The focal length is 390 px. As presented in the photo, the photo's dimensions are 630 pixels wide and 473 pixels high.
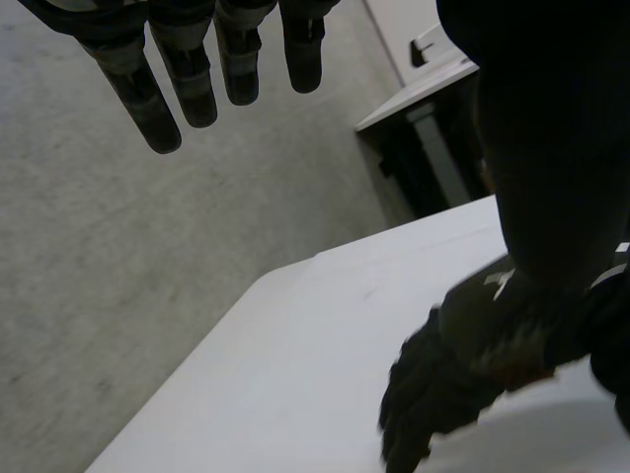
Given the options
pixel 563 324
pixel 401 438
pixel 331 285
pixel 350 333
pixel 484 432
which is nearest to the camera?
pixel 563 324

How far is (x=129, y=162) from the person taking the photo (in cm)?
77.6

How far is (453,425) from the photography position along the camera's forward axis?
211 millimetres

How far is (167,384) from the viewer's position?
2.251 feet

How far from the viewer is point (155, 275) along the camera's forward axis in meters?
0.751

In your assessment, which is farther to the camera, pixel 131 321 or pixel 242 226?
pixel 242 226

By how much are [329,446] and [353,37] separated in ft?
7.052

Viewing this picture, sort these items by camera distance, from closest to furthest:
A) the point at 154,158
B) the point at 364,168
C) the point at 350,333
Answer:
the point at 350,333 → the point at 154,158 → the point at 364,168

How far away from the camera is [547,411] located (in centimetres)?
28.6

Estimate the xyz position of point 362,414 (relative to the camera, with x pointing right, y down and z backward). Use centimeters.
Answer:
(4.6, 17.2, -37.3)

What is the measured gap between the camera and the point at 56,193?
2.126 ft

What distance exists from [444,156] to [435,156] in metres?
0.037

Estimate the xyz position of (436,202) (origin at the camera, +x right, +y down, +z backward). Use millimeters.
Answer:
(614, -169, -1953)

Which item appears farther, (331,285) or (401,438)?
(331,285)

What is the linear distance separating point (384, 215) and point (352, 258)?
40.86 inches

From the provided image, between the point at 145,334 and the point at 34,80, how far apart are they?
0.486 meters

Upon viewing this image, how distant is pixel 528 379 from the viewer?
180 millimetres

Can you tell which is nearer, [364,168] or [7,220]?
[7,220]

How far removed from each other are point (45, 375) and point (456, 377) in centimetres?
60.5

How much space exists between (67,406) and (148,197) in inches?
15.66

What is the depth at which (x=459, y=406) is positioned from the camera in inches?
7.99

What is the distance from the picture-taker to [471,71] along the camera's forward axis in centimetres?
150.6

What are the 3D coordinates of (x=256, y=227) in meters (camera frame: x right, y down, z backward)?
(-0.155, -0.024, -1.027)
